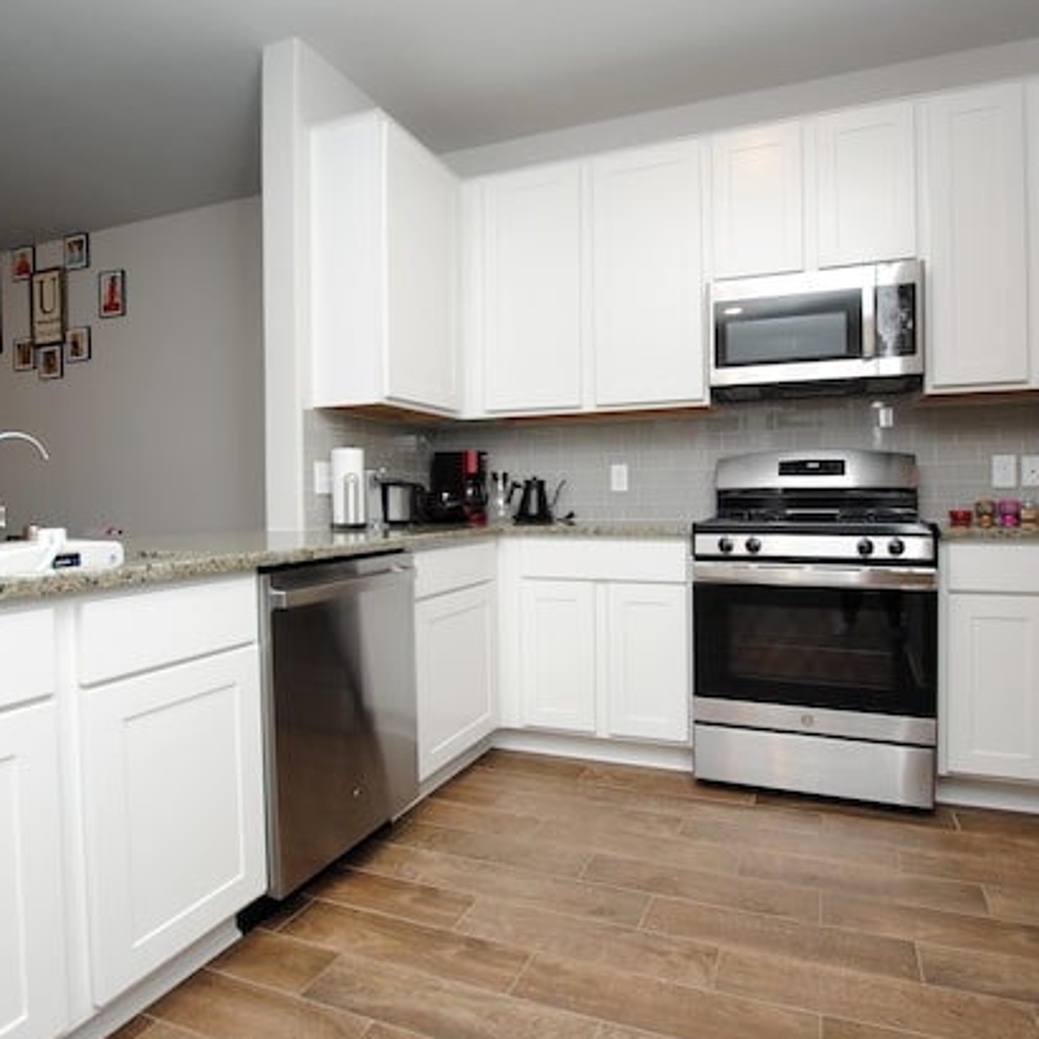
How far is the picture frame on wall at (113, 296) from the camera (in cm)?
451.2
